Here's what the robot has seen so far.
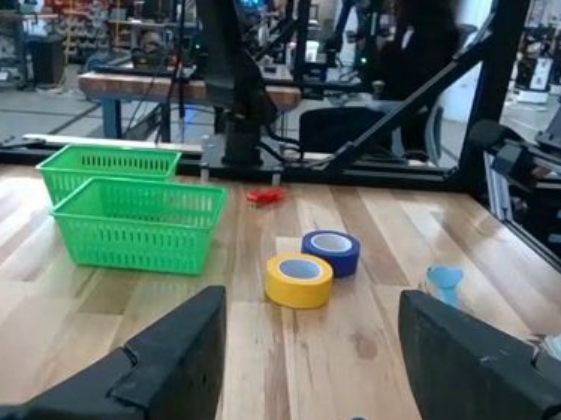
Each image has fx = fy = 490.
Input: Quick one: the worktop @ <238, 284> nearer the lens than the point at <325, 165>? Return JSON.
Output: {"result": true}
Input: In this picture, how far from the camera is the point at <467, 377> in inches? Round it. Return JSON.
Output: {"result_in": 3}
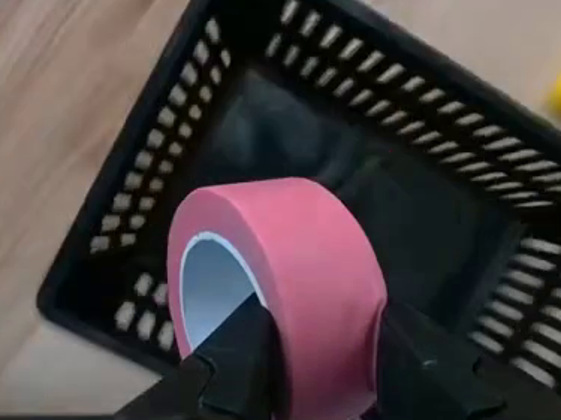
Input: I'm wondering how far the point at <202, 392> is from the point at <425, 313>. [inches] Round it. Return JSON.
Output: {"result_in": 6}
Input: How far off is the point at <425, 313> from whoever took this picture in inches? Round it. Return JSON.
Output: {"result_in": 8}
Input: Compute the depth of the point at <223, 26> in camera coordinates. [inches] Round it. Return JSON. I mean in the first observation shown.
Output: {"result_in": 26}
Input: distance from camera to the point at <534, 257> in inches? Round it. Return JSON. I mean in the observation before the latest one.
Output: {"result_in": 23}
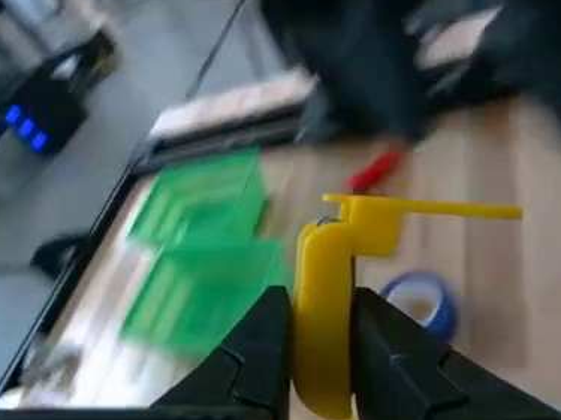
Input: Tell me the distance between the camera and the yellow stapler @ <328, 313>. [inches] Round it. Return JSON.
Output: {"result_in": 4}
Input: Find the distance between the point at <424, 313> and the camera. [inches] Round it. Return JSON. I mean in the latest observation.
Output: {"result_in": 15}
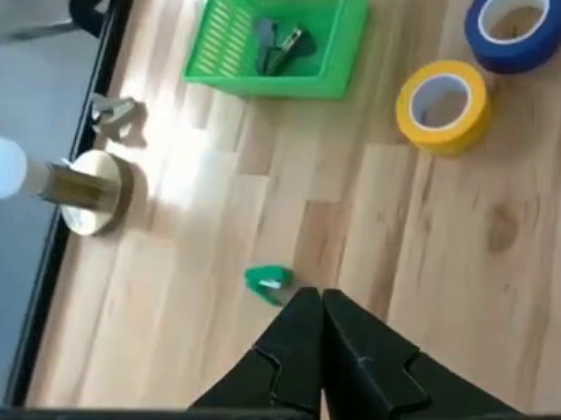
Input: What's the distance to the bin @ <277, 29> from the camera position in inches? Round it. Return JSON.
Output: {"result_in": 17}
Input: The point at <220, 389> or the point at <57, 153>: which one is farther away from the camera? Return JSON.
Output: {"result": "point at <57, 153>"}
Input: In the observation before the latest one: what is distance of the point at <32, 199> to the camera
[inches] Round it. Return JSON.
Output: {"result_in": 129}
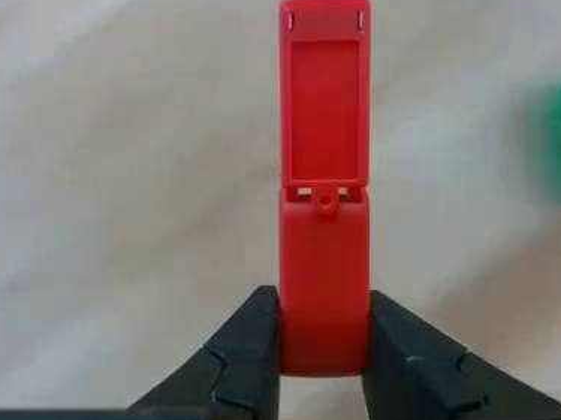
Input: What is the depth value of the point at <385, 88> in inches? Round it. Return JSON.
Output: {"result_in": 6}
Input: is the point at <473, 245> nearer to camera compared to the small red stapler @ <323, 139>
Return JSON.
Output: {"result": false}
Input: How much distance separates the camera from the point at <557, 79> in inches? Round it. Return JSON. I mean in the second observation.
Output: {"result_in": 8}
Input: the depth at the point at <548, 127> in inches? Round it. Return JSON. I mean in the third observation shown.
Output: {"result_in": 19}
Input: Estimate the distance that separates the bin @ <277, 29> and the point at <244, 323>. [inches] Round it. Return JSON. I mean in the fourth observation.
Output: {"result_in": 10}
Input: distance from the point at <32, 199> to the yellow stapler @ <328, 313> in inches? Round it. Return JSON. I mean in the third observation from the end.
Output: {"result_in": 142}
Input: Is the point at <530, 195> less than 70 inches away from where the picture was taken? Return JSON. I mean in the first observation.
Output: {"result": true}
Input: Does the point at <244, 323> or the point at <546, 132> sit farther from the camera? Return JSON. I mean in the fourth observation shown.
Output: {"result": "point at <244, 323>"}
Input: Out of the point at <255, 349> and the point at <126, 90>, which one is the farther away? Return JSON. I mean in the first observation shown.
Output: {"result": "point at <126, 90>"}
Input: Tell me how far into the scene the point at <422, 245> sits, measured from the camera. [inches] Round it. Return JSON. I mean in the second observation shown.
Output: {"result_in": 8}
